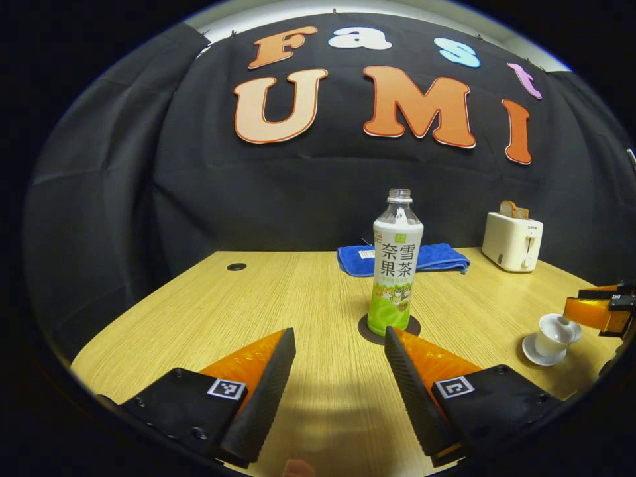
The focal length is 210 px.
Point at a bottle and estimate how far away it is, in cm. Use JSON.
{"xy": [397, 227], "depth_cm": 24.4}
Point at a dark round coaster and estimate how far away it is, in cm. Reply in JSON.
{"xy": [371, 336], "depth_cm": 28.4}
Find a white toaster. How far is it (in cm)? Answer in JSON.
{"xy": [512, 234], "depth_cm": 47.1}
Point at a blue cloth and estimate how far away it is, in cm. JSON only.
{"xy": [438, 257], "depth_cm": 55.1}
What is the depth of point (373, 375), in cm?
20.7
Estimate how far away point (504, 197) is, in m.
0.654
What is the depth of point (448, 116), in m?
0.539
